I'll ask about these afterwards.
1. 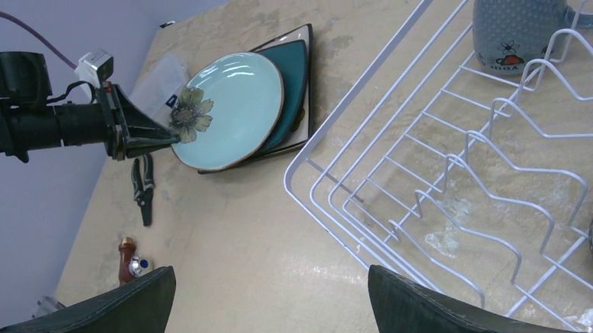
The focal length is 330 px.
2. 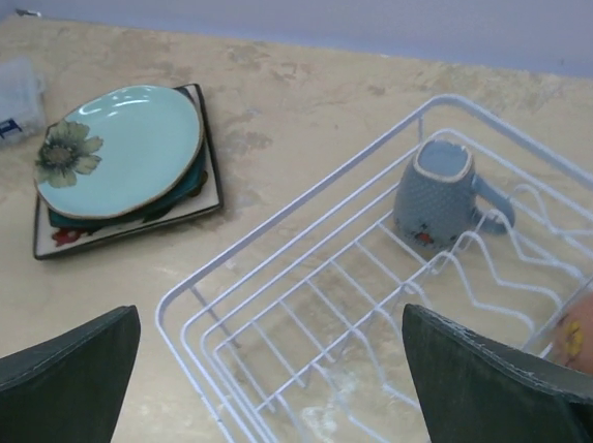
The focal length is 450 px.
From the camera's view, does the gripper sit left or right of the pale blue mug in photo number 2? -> left
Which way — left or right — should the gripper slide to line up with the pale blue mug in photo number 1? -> right
